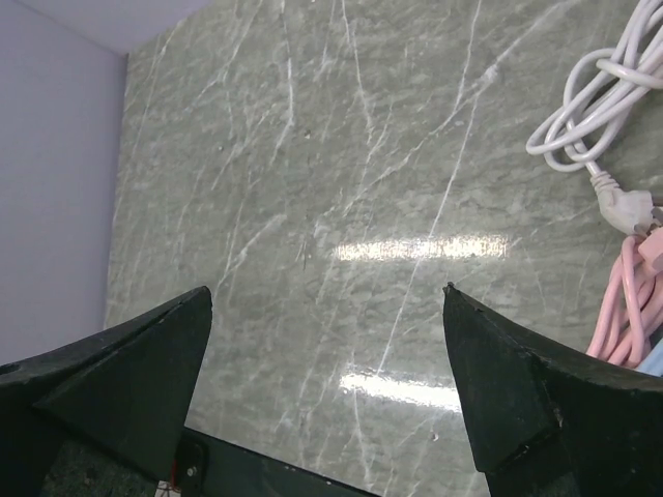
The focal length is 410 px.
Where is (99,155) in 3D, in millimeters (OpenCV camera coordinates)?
(-501, -190, 844)

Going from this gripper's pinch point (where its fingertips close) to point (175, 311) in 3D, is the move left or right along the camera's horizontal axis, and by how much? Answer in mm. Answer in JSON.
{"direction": "left", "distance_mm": 42}

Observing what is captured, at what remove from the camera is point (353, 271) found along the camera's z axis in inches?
18.49

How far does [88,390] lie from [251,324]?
48.8 cm

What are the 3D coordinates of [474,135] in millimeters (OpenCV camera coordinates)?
(135, -111, 405)

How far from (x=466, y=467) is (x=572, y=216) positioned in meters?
0.247

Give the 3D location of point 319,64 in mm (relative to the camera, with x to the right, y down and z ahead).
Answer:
(-26, -240, 535)

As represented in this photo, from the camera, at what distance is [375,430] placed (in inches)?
17.02

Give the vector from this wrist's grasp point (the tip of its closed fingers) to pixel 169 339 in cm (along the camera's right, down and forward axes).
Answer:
(-4.2, 0.7, -3.6)

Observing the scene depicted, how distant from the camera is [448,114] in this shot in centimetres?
42.4

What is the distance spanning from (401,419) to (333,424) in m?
0.089

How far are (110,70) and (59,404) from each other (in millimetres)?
1004

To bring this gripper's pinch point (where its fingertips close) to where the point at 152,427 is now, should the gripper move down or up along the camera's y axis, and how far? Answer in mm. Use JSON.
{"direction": "down", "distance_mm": 28}

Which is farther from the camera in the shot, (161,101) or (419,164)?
(161,101)

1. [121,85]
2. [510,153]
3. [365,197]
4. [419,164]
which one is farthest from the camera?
[121,85]

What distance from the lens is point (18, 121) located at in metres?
0.734

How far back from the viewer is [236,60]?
25.07 inches

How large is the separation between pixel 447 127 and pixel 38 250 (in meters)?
0.760

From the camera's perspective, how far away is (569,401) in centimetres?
6.4

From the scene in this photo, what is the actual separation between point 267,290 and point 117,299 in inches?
15.65

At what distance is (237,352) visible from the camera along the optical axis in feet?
1.855

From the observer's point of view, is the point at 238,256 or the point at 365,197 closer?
the point at 365,197

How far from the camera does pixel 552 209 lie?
35.7 cm

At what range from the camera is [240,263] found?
580 mm

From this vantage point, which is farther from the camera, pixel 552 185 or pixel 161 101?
pixel 161 101

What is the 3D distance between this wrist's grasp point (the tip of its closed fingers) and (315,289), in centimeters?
35.2

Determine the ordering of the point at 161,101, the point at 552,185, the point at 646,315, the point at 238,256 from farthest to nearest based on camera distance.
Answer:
the point at 161,101, the point at 238,256, the point at 552,185, the point at 646,315
